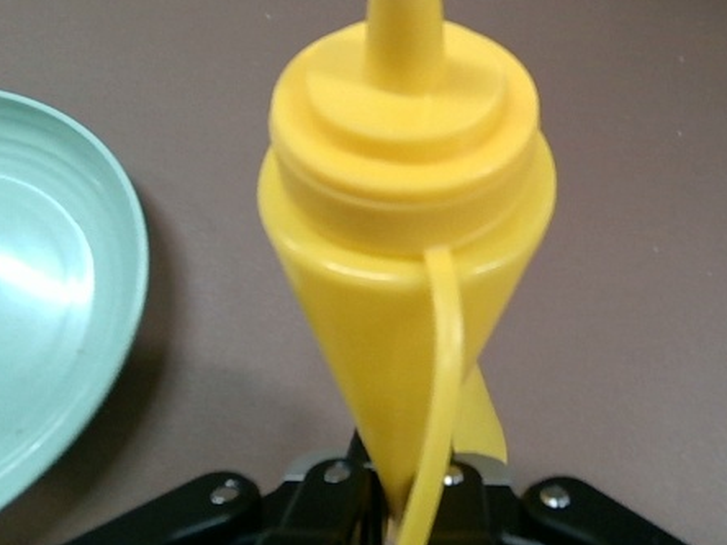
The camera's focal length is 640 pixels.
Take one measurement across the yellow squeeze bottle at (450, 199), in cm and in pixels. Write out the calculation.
True span ≈ 4.6 cm
Endpoints: (273, 245), (554, 173)
Span in the image = sqrt((554 - 273)^2 + (245 - 173)^2) = 290 px
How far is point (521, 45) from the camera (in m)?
0.361
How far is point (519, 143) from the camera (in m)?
0.094
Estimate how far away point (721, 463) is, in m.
0.269
